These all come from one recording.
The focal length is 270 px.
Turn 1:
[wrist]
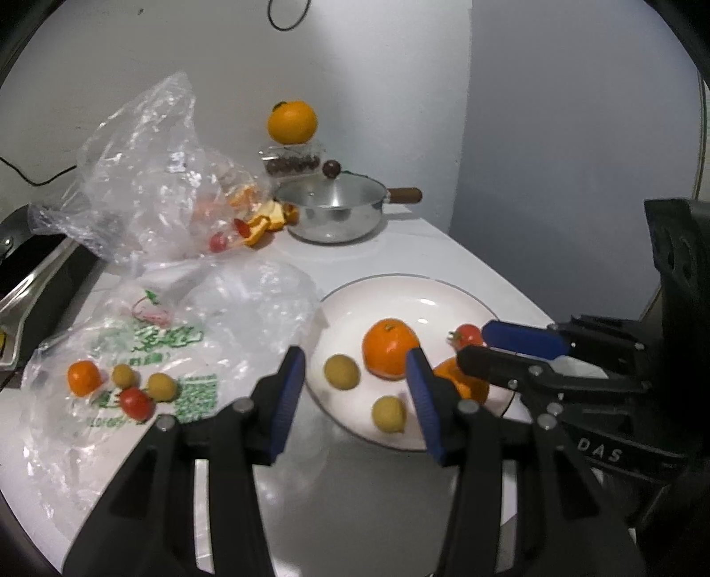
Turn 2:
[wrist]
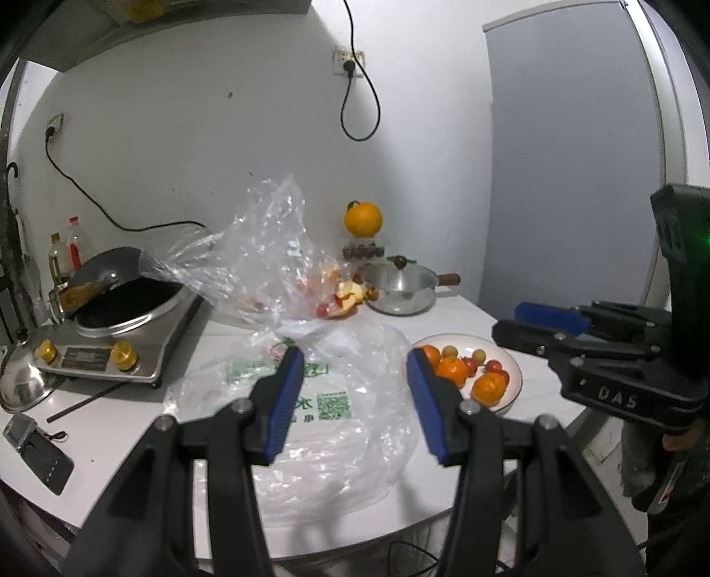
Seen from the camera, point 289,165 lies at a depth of 673 millimeters.
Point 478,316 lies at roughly 549 millimeters from the camera.
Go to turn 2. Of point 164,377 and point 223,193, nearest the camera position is point 164,377.
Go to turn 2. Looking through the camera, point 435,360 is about 366 millimeters away.
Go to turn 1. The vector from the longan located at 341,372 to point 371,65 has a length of 684 millimeters.
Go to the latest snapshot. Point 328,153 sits 692 millimeters from the camera.
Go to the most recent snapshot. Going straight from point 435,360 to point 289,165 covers 608 millimeters.
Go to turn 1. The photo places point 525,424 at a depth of 68 millimeters.
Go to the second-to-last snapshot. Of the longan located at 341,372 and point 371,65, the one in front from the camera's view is the longan located at 341,372.
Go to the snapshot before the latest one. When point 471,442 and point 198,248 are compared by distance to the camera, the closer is point 471,442.
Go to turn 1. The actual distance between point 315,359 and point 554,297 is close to 492 millimeters.
